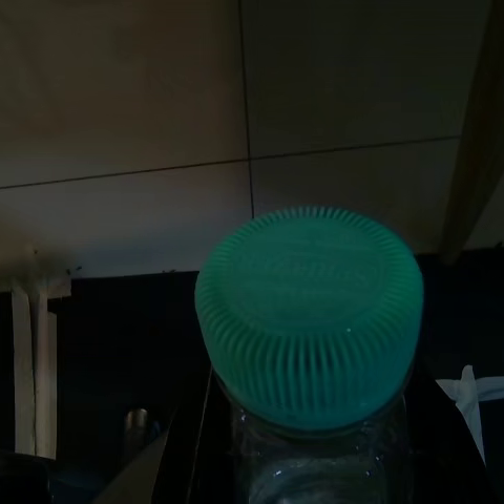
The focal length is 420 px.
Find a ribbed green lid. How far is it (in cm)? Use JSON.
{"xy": [310, 296], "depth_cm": 6.5}
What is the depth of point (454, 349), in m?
0.574
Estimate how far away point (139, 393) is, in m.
0.625
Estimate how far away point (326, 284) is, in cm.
6.7
